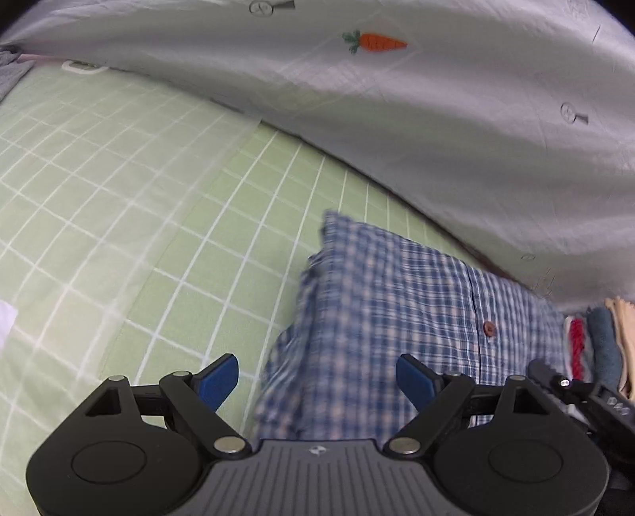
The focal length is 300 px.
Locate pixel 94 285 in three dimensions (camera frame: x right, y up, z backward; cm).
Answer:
(-15.4, 0.4, -16.5)

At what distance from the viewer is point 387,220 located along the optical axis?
0.39 meters

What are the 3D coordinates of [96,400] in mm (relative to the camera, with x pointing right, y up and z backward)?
(-69, -34, -69)

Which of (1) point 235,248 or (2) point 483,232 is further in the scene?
(2) point 483,232

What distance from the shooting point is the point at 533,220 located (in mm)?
387

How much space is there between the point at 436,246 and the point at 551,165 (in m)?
0.23

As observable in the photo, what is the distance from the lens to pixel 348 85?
11.36 inches

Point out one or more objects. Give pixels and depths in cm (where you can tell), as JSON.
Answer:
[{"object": "green sheet", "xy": [119, 191], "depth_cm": 20.5}, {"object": "pale grey cloth", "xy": [457, 131], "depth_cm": 31.1}, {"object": "blue checked shirt", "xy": [397, 310]}]

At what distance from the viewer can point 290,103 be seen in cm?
32.2

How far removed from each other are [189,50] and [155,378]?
1.243 feet

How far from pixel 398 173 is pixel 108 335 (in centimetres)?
40.9

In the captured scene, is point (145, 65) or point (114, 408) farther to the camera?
point (145, 65)

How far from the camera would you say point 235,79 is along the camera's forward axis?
0.29 m

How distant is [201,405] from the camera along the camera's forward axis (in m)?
0.08

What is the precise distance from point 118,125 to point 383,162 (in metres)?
0.35

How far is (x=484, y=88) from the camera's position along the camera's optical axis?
0.835 ft

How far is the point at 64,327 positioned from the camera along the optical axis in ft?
0.46

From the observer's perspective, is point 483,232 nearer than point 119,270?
No
